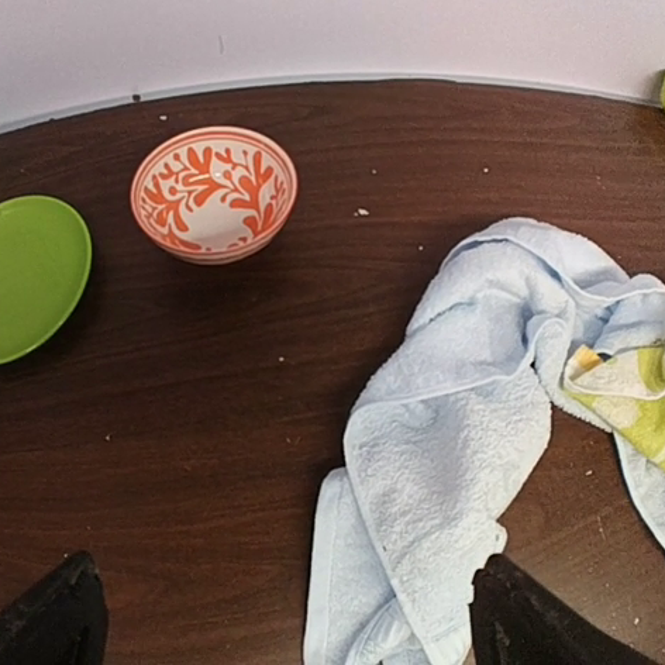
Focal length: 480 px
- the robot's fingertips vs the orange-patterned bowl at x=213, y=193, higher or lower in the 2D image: lower
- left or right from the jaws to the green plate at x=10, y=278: left
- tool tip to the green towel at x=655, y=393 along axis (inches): 7
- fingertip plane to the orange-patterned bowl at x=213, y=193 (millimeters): 307
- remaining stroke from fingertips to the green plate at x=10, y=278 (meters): 0.26
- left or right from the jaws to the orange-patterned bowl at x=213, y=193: left
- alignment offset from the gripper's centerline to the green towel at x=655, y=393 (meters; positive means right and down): [+0.26, +0.06]
